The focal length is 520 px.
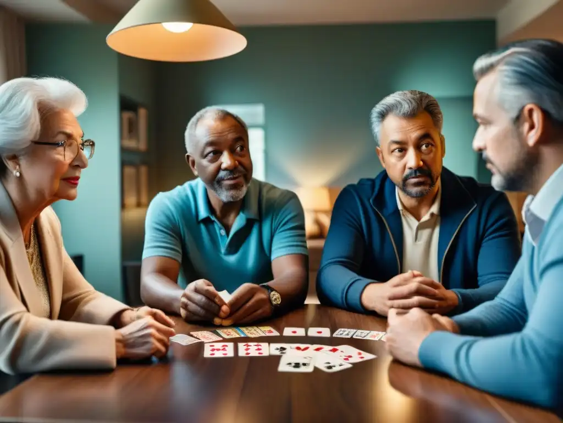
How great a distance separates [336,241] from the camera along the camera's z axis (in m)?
2.00

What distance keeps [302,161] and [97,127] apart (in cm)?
277

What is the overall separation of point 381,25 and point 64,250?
597 cm

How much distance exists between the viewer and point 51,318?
1.51 m

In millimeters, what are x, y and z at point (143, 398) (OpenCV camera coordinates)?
(-274, 371, 1025)

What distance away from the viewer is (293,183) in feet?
22.5

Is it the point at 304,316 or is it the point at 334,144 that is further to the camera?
the point at 334,144

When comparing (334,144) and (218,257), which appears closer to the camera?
(218,257)

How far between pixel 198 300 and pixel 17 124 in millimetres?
709

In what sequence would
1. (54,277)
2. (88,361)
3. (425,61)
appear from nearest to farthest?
(88,361), (54,277), (425,61)

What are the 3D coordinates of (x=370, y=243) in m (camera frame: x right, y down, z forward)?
(0.35, 0.12, 2.01)

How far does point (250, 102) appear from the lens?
22.4ft

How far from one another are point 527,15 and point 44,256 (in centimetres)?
553

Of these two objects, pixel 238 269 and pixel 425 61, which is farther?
pixel 425 61

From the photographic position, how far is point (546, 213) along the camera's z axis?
1.06 meters

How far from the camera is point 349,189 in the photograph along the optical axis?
2.14 metres

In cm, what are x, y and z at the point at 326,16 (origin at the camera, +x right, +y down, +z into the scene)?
(56, -241, 639)

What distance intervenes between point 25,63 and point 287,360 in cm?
487

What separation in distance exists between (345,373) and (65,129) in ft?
3.30

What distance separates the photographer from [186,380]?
1122 mm

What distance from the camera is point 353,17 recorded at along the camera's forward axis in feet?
21.1

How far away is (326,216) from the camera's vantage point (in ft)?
20.1

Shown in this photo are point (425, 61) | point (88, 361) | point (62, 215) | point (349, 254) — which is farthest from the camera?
point (425, 61)
